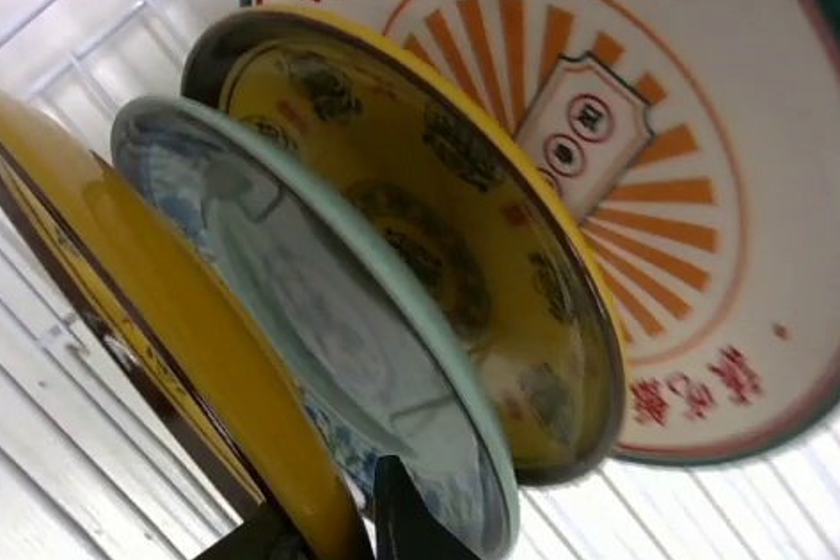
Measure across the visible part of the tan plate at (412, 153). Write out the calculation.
Physical size ≈ 12.0 cm
Edge pixels: (255, 10), (619, 430)
Size in pixels = √((619 − 255)² + (430 − 10)²) = 556 px
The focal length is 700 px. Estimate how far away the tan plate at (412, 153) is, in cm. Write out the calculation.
Distance = focal length × physical size / size in pixels = 700 × 12.0 / 556 = 15.1 cm
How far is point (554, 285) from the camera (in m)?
0.16
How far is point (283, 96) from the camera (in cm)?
17.7
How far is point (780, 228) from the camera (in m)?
0.14
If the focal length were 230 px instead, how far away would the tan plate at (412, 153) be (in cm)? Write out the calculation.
Distance = focal length × physical size / size in pixels = 230 × 12.0 / 556 = 5.0 cm
